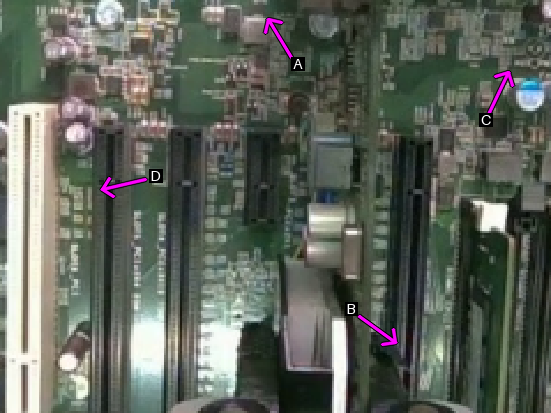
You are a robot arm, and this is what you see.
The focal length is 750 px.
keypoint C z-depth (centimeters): 20
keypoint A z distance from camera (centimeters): 20
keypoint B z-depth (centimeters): 21
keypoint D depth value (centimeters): 20
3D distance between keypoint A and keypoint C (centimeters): 7
